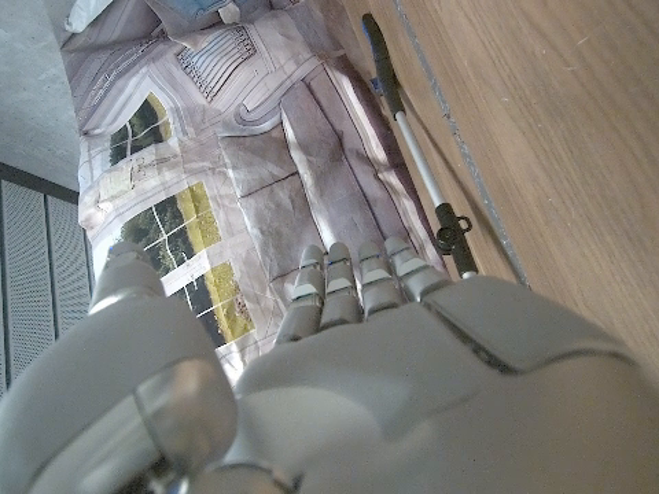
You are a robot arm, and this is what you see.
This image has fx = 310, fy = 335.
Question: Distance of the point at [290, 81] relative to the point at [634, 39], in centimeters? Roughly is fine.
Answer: 66 centimeters or so.

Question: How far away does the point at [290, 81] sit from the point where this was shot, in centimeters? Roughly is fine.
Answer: It's 72 centimeters away.

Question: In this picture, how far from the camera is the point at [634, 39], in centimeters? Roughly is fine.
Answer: Somewhere near 16 centimeters.

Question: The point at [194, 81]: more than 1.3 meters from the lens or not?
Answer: No

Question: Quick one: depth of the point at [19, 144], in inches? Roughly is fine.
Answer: It's 47 inches away.

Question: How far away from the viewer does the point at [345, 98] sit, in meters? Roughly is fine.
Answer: Somewhere near 0.70 meters.

